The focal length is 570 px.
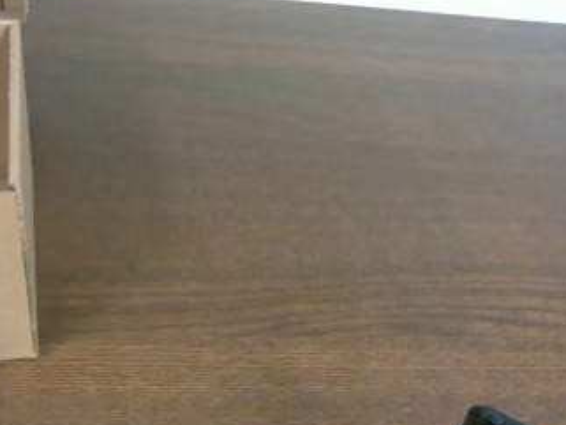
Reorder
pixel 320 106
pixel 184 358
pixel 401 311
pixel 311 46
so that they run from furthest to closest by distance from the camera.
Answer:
pixel 311 46 → pixel 320 106 → pixel 401 311 → pixel 184 358

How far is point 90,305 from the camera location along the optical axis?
10.95 inches

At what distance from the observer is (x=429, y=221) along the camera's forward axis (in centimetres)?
39.1

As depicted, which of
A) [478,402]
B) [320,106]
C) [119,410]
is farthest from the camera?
[320,106]

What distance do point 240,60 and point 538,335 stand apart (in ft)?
1.016

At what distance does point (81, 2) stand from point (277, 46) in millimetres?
189

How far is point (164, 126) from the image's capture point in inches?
15.94

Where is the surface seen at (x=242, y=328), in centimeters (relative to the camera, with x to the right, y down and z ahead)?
(-2.1, 5.9, 29.1)

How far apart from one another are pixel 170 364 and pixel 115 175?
0.141 metres

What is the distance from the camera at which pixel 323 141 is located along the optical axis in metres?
0.433

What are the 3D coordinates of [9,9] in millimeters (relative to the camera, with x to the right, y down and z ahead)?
(-191, -143, 379)

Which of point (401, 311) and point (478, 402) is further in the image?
point (401, 311)

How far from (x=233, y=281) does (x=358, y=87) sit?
0.256 m

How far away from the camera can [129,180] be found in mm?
355

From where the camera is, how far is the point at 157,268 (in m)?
0.307

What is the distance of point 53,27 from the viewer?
1.572ft

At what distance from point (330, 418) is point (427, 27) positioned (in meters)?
0.477

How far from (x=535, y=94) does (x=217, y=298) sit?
39.6cm

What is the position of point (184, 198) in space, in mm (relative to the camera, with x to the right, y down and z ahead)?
(-62, -9, 353)

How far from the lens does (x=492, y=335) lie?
0.329 metres

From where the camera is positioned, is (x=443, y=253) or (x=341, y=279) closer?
(x=341, y=279)

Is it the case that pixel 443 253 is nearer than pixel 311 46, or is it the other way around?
pixel 443 253

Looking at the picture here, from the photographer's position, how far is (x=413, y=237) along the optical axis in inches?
14.77
